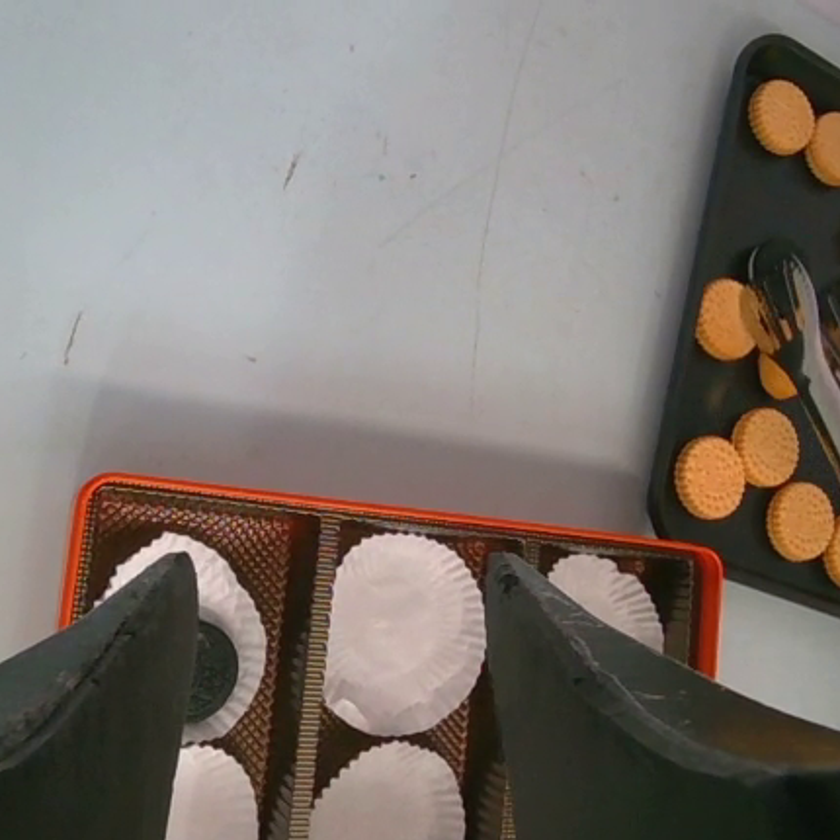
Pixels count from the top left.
Q: Which of the dark round cookie at <213, 692> or the round orange cookie at <708, 477> sits with a smaller gap to the image's lower border?
A) the round orange cookie
B) the dark round cookie
A: B
Q: Which of the dark round cookie at <213, 692> or the round orange cookie at <708, 477> leaves more empty space between itself and the bottom of the image?
A) the round orange cookie
B) the dark round cookie
A: A
Q: Would the round orange cookie at <708, 477> survive a crop that discards the left half of the image?
A) no
B) yes
A: B
Q: After mirroring the image horizontally, which of the two has the larger x coordinate, the round orange cookie at <708, 477> or the dark round cookie at <213, 692>?
A) the round orange cookie
B) the dark round cookie
A: B
Q: In a 1x2 grid whose cells are indexed by increasing x, which cell contains the dark round cookie at <213, 692>, column 0 or column 1?
A) column 0
B) column 1
A: A
